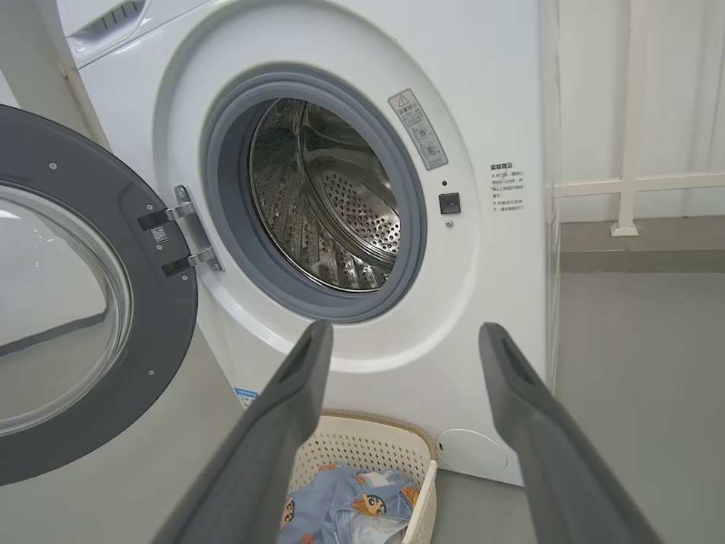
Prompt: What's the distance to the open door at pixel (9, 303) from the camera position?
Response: Approx. 17.5 in

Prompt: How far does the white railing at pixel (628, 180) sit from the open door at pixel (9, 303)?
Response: Approx. 51.8 in

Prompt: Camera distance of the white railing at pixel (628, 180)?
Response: Approx. 39.0 in

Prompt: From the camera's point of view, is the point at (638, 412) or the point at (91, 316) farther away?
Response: The point at (638, 412)

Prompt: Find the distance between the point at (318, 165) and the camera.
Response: Approx. 30.8 in

